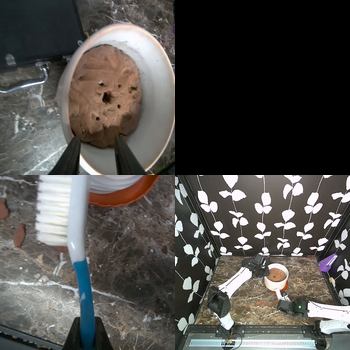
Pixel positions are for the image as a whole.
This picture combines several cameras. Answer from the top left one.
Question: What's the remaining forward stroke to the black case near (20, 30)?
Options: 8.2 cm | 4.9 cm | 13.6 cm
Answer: 13.6 cm

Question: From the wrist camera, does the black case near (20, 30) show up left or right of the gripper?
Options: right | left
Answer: left

